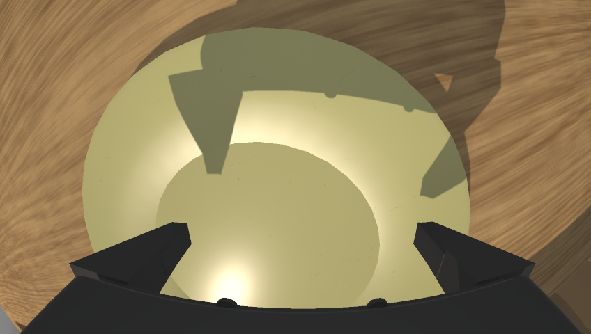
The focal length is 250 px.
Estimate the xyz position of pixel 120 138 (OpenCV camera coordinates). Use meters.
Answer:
(-0.090, -0.014, 0.105)

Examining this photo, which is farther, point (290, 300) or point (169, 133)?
point (290, 300)

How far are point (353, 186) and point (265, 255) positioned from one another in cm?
6.2

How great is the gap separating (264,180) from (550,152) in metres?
0.205

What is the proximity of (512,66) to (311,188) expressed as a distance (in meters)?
0.146

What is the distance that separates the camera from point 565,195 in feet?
0.400

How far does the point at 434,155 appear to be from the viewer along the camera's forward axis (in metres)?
0.101

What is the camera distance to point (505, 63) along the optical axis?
0.332 ft

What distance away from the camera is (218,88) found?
0.100 metres

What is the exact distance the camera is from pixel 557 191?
0.398ft

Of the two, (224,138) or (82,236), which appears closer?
(224,138)

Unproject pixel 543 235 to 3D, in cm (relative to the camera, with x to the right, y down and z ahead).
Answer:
(21.7, 6.0, 13.2)

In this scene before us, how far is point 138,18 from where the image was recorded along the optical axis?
0.101 meters

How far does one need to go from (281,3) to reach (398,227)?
0.420 feet

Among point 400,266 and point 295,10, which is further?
point 400,266

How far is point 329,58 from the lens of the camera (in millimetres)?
91

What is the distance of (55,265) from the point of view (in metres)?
0.157
